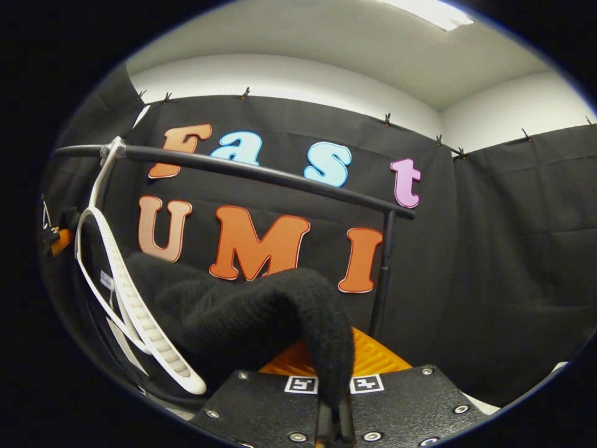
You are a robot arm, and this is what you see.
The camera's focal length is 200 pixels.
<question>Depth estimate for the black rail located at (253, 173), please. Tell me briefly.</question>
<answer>Depth: 20.9 centimetres.</answer>
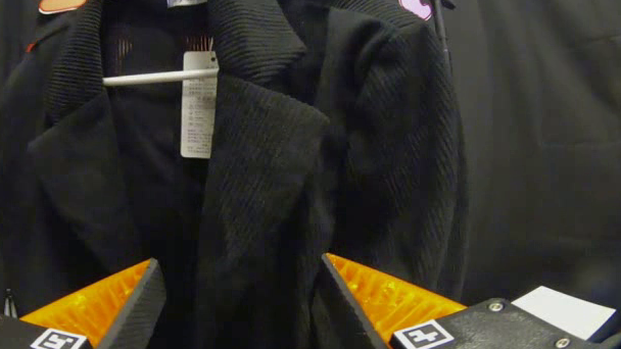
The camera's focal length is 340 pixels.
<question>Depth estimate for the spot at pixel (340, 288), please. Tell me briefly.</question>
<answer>Depth: 12.2 centimetres.</answer>
